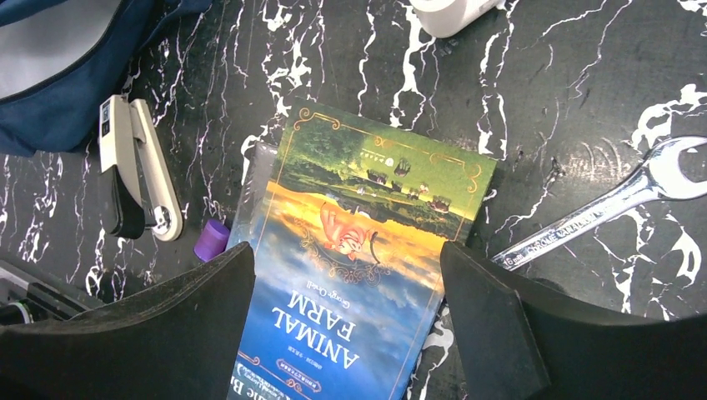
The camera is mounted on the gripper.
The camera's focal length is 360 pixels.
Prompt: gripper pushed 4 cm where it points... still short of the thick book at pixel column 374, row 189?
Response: yes

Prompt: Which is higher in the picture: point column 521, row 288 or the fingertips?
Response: the fingertips

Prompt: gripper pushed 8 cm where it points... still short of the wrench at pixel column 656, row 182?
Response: no

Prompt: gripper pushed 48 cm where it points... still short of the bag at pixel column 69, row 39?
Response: no

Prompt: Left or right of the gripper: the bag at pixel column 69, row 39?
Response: left

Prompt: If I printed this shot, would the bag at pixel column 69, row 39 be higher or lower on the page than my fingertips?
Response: higher

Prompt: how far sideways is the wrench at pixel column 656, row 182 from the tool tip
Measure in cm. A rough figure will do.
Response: right by 18

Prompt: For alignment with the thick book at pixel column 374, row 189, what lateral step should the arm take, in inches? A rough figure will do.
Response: right by 1

